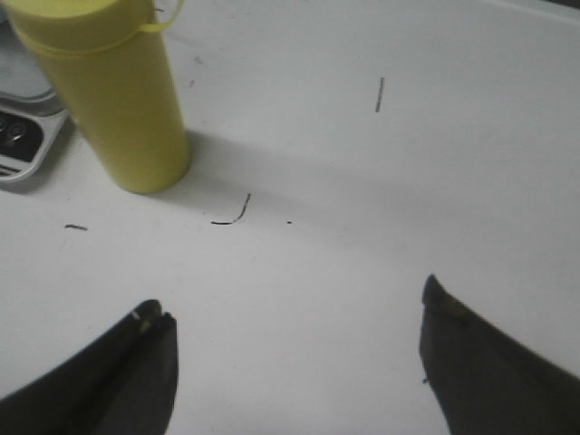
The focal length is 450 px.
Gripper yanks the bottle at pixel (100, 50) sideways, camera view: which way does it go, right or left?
right
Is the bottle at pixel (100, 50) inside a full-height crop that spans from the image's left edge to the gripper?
yes
